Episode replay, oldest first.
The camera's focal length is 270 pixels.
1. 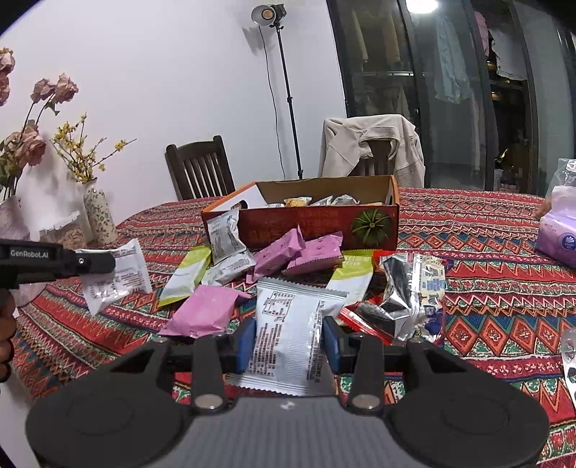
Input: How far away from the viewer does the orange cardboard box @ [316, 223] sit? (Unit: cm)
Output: 38.8
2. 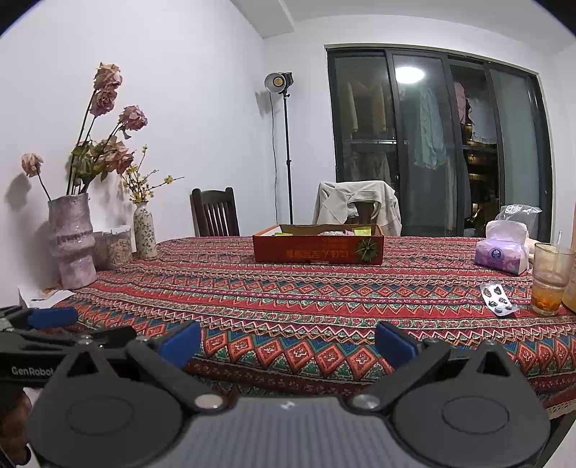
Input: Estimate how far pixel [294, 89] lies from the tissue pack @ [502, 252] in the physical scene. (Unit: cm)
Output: 219.6
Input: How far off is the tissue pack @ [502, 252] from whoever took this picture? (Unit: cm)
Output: 48.0
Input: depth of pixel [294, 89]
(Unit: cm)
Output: 202.7
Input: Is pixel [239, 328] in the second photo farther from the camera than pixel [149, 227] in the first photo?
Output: No
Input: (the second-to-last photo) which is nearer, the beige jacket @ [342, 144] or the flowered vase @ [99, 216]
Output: flowered vase
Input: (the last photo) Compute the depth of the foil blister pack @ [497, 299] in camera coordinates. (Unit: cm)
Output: 34.3
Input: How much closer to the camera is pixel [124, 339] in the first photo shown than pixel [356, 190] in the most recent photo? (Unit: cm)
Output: 129.9
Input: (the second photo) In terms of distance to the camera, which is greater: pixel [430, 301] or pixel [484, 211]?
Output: pixel [484, 211]
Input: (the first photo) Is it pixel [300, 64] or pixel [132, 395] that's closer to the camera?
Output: pixel [132, 395]
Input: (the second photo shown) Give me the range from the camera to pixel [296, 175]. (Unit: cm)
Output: 217.9
